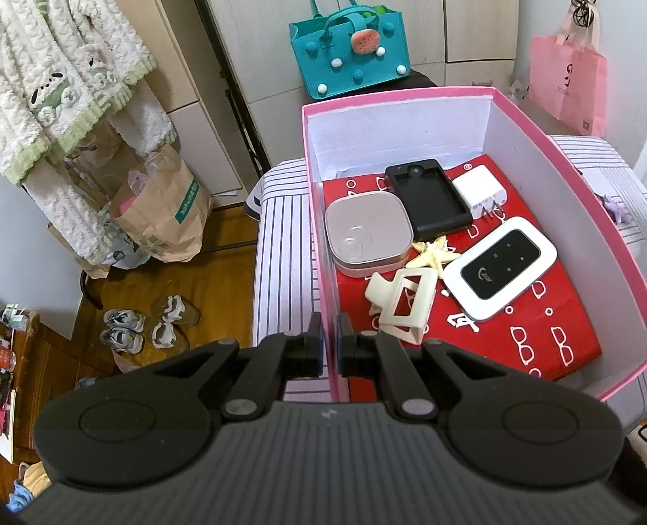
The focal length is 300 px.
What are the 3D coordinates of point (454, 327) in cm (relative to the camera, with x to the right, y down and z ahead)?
(10.1, 6.2, 21.6)

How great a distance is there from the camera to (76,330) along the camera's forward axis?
3.240 ft

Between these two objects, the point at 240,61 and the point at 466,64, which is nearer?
the point at 240,61

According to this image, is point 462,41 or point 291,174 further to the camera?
point 462,41

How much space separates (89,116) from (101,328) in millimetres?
976

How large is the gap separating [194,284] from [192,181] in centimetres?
42.3

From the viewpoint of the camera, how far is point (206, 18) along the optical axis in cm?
66.0

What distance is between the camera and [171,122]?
956 mm

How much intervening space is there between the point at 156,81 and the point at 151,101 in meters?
0.078

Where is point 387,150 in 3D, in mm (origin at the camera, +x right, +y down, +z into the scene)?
(66, -106, 309)

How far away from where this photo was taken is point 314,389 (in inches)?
8.04

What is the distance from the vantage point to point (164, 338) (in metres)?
0.972

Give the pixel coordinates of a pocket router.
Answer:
[500, 265]

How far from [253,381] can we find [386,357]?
4.0 centimetres

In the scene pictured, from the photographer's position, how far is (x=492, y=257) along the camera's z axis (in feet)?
0.752

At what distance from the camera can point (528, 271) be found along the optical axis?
20.8cm

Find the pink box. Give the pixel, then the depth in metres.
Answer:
[538, 133], 0.203 metres

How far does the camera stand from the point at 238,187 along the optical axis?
1.271 m

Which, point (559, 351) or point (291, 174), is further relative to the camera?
point (291, 174)
